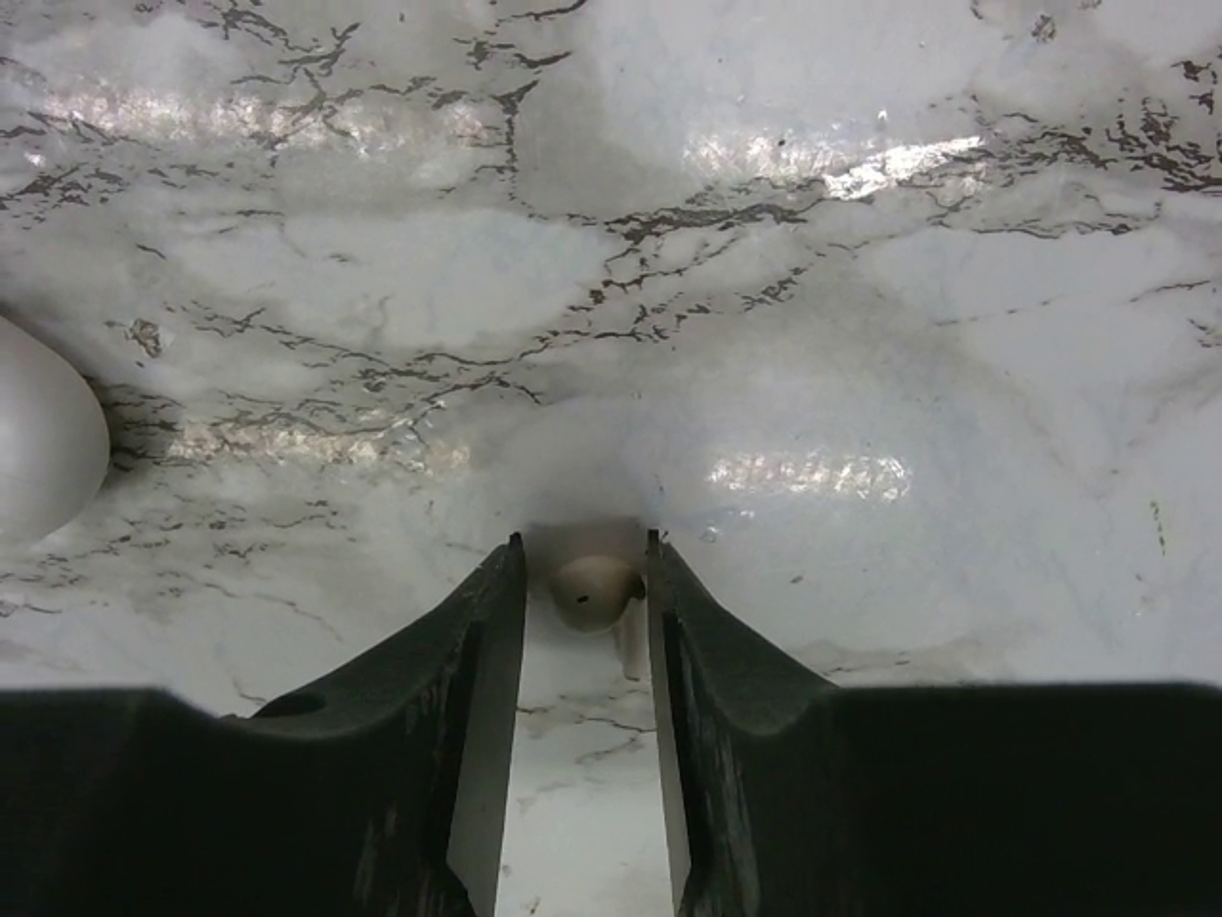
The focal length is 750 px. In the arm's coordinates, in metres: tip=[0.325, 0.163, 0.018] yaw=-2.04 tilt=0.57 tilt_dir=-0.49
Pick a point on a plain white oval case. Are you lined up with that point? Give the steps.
Plain white oval case: pixel (52, 425)
Where the gripper would land: (585, 555)
Error right in the picture ≈ -0.088 m
Error up in the picture ≈ 0.034 m
Picture right, in the arm's axes = (cos(yaw), sin(yaw)) = (cos(-2.04), sin(-2.04)) = (-0.452, -0.892)
Picture up, in the arm's axes = (-sin(yaw), cos(yaw)) = (0.892, -0.452)
Move = error right × picture right + error up × picture up = -0.088 × (-0.452, -0.892) + 0.034 × (0.892, -0.452) = (0.070, 0.063) m
Goal = tip + move = (0.325, 0.163) + (0.070, 0.063) = (0.395, 0.226) m
Distance to move = √(0.070² + 0.063²) = 0.094 m
Lined up (within 0.02 m)? 0.094 ≥ 0.02, so no
